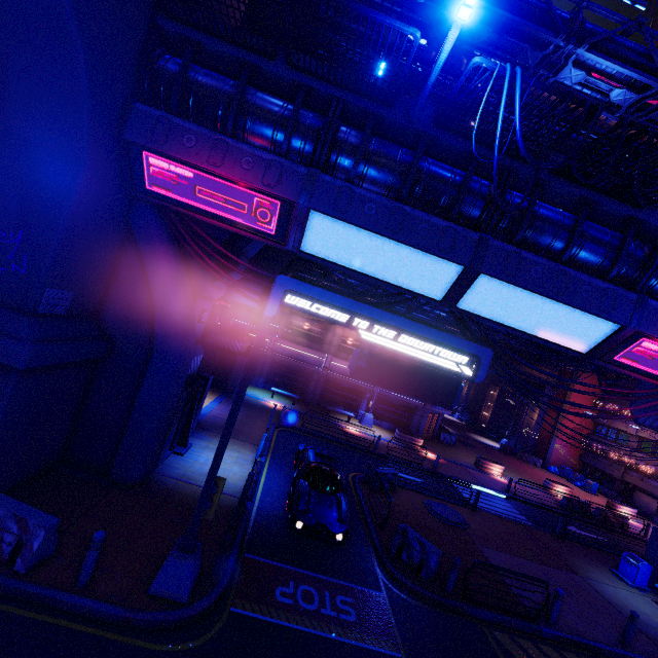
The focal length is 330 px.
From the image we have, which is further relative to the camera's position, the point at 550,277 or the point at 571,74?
the point at 571,74

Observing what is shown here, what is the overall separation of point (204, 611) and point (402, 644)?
4857mm

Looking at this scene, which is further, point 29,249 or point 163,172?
point 163,172

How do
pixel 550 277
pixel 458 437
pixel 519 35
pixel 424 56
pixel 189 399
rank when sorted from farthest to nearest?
1. pixel 458 437
2. pixel 424 56
3. pixel 519 35
4. pixel 189 399
5. pixel 550 277

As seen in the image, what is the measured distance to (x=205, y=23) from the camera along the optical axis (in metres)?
8.05

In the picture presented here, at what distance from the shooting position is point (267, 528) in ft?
34.7

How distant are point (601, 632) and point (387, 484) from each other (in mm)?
8450

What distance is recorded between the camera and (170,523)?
904 cm

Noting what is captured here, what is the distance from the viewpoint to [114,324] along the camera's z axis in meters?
10.2

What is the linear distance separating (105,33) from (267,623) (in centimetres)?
1336

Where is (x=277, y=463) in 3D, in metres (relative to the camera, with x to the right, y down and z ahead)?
(-2.46, 6.35, 15.58)

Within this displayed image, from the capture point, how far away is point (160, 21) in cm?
825

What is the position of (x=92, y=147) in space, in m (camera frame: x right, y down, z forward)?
(-5.57, -4.27, 7.74)

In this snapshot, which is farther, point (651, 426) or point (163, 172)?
point (651, 426)

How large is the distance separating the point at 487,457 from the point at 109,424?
111 feet

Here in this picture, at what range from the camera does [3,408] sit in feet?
23.8

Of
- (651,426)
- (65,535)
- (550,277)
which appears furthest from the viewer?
(651,426)

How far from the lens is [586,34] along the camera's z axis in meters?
14.2

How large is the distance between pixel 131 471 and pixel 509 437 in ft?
153

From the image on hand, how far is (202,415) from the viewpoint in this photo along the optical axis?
17641 millimetres

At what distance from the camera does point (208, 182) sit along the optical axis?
8.88m

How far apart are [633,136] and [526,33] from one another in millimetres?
12204

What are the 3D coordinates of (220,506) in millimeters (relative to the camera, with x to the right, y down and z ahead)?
(-3480, 5690, 10555)
